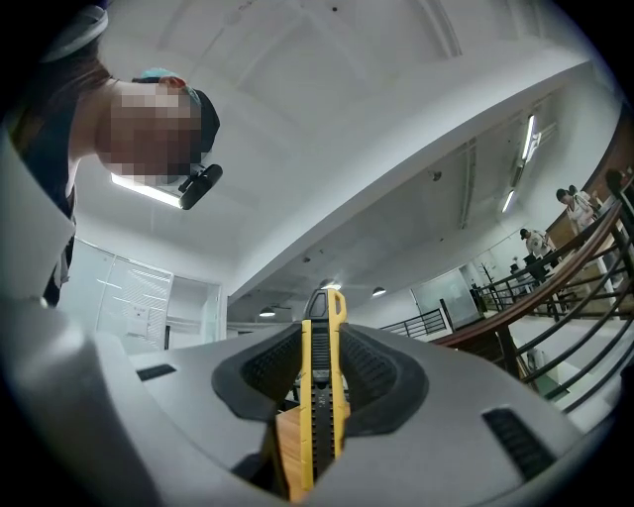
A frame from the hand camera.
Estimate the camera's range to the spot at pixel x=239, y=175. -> about 2.275 meters
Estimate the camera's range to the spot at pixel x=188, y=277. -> about 2.155 meters
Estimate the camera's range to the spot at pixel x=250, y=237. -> about 2.698 meters
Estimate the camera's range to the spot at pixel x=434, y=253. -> about 5.053 meters
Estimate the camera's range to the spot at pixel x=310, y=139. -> about 2.037 meters
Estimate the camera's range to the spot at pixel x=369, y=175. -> about 1.128 meters
